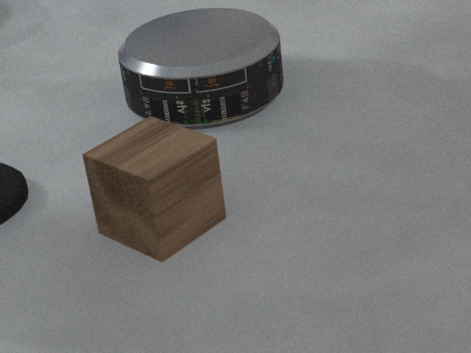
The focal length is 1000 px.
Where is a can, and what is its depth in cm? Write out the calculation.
Pixel: (202, 67)
Opposite edges: (122, 80), (281, 57)
Size in the image = √((281 - 122)² + (80 - 57)²) = 161 px
Real size ≈ 8.3 cm
Depth = focal length × real size / size in the image = 1000 × 8.3 / 161 = 51.6 cm
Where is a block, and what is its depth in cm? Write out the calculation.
Pixel: (156, 187)
Opposite edges: (92, 202), (221, 176)
Size in the image = √((221 - 92)² + (202 - 176)²) = 132 px
Real size ≈ 5.6 cm
Depth = focal length × real size / size in the image = 1000 × 5.6 / 132 = 42.4 cm
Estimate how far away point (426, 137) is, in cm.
47.7
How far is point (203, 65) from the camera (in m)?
0.491
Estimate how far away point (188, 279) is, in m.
0.399
